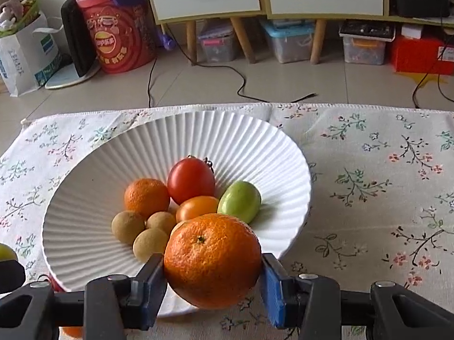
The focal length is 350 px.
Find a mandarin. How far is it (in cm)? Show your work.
Pixel: (213, 254)
Opposite edges: (164, 261), (261, 261)
Span in the image = 261 − 164 = 97 px
Real span ≈ 3.6 cm
Depth = focal length × real span ÷ span in the image = 350 × 3.6 ÷ 97 = 13.0 cm
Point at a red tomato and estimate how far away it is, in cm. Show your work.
Pixel: (192, 177)
Opposite edges: (167, 185), (213, 173)
Span in the image = √((213 − 167)² + (185 − 173)²) = 48 px
Real span ≈ 3.8 cm
Depth = focal length × real span ÷ span in the image = 350 × 3.8 ÷ 48 = 27.7 cm
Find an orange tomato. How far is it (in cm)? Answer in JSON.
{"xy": [194, 205], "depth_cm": 25.4}
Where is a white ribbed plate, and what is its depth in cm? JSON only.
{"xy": [244, 147], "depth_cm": 30.0}
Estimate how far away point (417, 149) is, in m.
0.30
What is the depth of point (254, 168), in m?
0.28
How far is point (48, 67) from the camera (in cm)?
146.7
